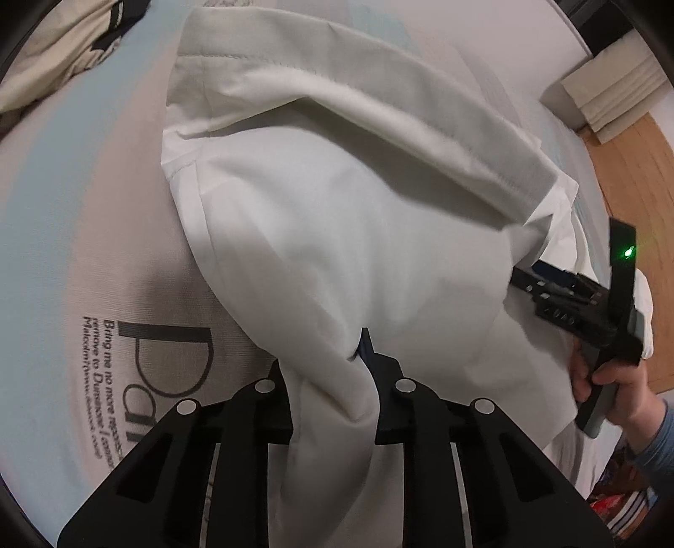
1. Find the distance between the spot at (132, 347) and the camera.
12.5 centimetres.
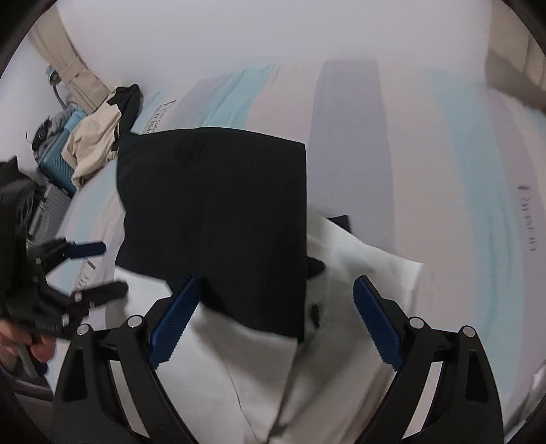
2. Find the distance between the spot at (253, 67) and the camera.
56.4 centimetres.
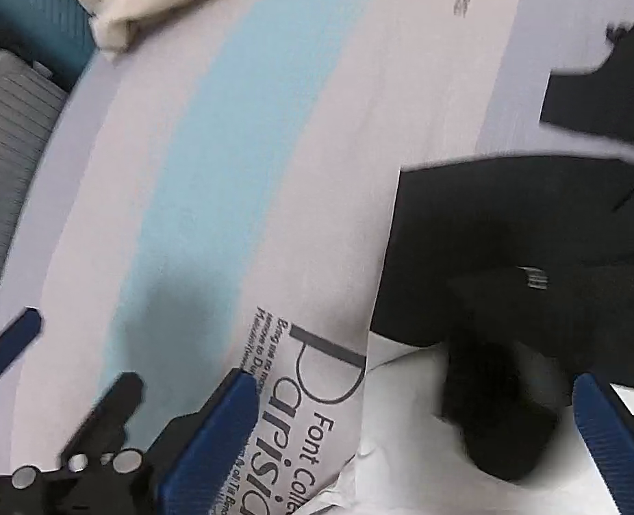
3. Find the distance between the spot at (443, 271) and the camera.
26.9 centimetres.
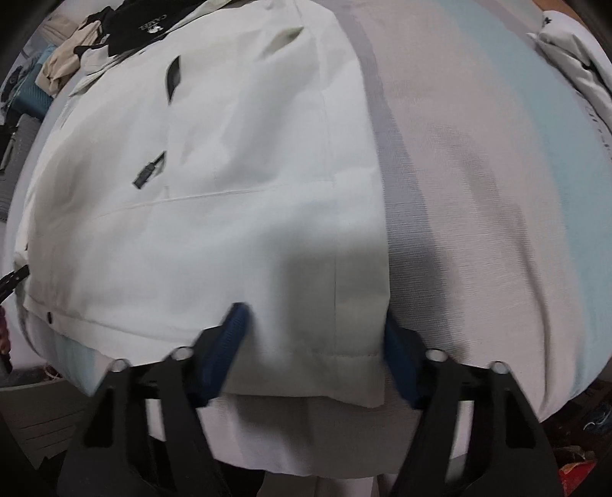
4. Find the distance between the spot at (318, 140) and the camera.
12.5 centimetres.
